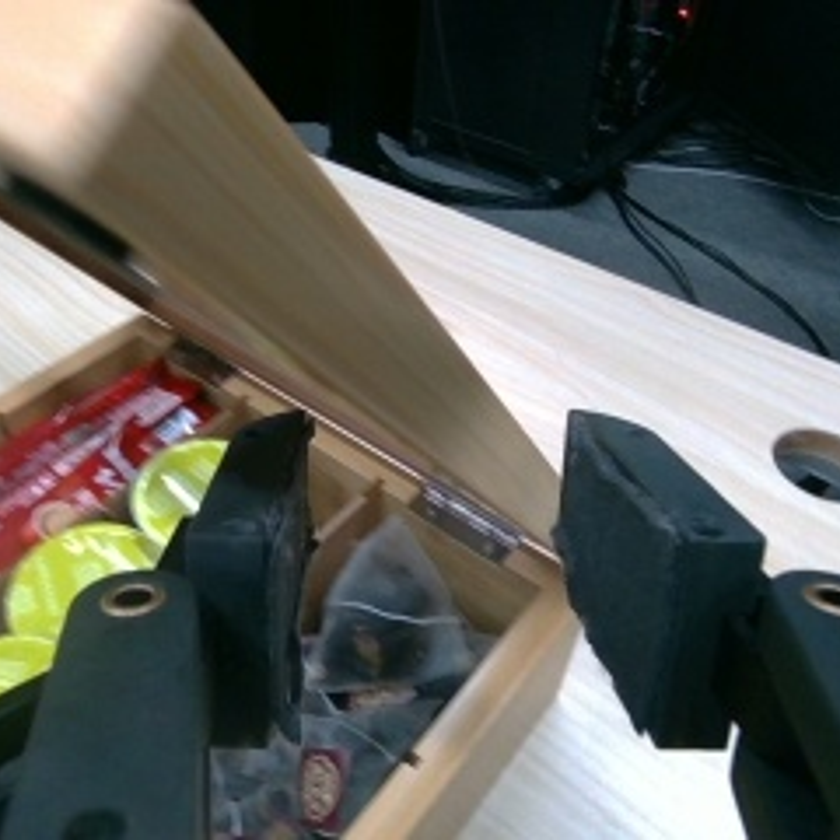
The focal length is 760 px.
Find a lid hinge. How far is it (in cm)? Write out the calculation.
Position in the image: (449, 512)
Opposite edges: (422, 495), (509, 547)
Size in the image = √((509 - 422)² + (547 - 495)²) = 101 px
Actual size ≈ 3.5 cm
Distance from the camera = focal length × actual size / size in the image = 760 × 3.5 / 101 = 26.3 cm
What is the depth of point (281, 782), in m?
0.216
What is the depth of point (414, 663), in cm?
24.1
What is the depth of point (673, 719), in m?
0.074
